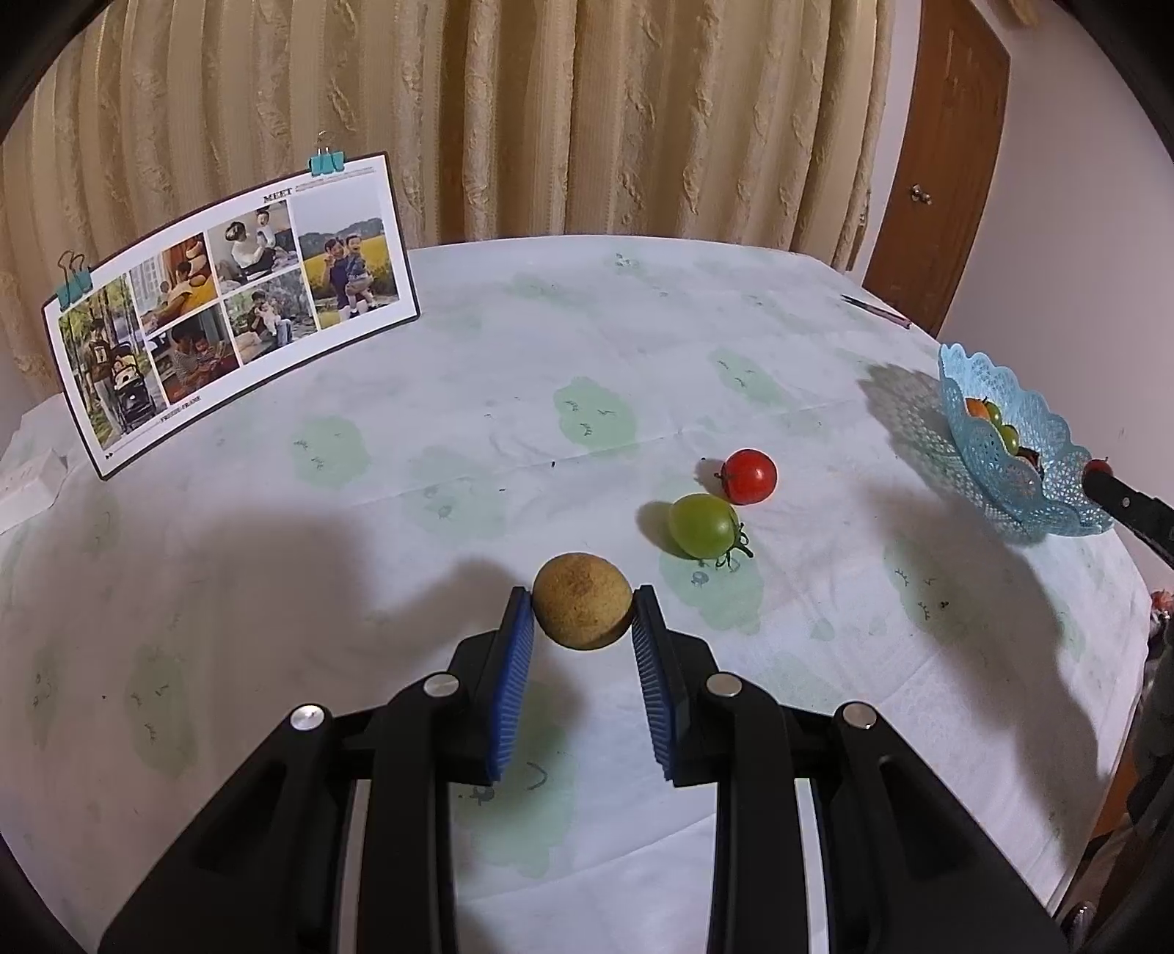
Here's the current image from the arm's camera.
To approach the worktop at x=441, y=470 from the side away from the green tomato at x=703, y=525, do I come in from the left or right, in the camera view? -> left
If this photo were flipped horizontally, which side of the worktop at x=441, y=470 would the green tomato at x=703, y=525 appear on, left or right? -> left
